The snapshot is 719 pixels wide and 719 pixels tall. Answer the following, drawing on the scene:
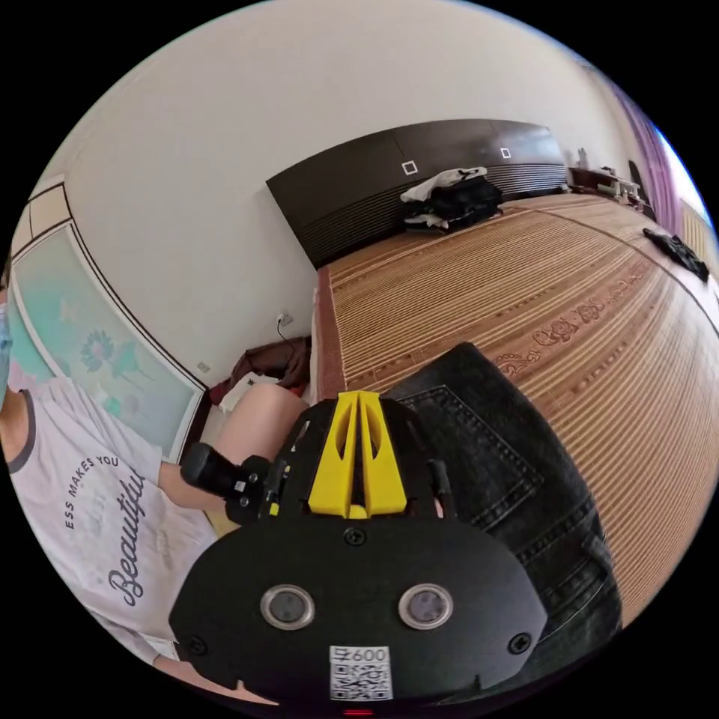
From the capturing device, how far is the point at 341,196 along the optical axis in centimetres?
119.5

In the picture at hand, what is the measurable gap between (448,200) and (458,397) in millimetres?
1066

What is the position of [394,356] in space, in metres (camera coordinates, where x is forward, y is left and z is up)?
(0.558, -0.088, 0.035)

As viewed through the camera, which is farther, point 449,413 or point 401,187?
point 401,187

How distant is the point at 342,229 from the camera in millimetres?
1326

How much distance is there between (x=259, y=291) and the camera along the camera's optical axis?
5.377 ft

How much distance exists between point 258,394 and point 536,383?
0.750m

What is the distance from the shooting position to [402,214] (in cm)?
127.1

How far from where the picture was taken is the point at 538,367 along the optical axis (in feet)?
1.179

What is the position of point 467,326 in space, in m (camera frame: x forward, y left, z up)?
(0.520, -0.286, 0.116)

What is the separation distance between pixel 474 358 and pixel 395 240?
3.700ft

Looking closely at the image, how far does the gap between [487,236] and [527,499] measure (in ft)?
3.548

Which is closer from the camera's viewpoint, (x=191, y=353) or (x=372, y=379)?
(x=372, y=379)

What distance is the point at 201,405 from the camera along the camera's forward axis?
2067 millimetres

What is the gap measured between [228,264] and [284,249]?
502 millimetres

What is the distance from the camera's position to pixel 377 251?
116.7 cm

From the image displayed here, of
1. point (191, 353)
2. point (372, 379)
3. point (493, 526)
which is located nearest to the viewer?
point (493, 526)

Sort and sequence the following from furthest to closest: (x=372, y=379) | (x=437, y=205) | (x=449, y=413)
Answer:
(x=437, y=205) > (x=372, y=379) > (x=449, y=413)

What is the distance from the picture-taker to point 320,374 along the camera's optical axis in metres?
0.627

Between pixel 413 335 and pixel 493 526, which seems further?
pixel 413 335

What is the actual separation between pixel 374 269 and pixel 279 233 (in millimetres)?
980

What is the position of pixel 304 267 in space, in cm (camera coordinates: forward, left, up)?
(156.3, 46.4, 83.0)

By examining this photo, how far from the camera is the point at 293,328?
74.82 inches
